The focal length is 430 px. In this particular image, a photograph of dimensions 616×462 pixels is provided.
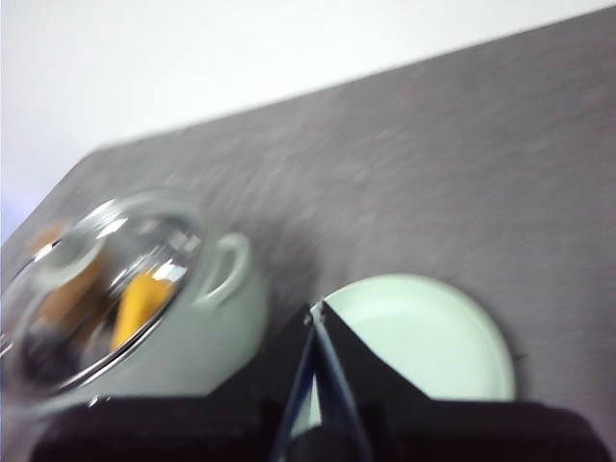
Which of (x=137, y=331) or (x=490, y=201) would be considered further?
(x=490, y=201)

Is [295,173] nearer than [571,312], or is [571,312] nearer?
[571,312]

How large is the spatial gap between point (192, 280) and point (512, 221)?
303 millimetres

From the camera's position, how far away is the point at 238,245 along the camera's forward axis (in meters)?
0.389

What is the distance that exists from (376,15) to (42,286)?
60.0cm

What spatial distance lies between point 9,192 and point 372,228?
1.239 m

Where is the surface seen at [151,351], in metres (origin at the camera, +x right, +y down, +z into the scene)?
(-0.126, 0.094, 0.335)

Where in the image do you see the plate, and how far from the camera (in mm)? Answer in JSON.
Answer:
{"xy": [423, 341], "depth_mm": 373}

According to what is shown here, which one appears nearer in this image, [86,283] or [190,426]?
[190,426]

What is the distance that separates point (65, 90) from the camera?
3.289 ft

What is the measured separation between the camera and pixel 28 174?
49.94 inches

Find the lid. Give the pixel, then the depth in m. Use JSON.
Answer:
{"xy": [97, 290], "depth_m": 0.492}

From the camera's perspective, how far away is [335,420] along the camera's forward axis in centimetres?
9.5

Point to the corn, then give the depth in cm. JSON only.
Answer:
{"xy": [140, 303], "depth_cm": 44.6}

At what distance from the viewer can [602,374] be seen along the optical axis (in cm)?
30.5

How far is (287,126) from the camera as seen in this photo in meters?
0.768

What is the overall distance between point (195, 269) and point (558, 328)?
0.292 metres

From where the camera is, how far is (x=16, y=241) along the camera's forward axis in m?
0.933

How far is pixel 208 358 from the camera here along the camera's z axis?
37.1 centimetres

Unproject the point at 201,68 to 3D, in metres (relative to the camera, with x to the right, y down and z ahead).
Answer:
(-0.225, -0.318, 0.860)
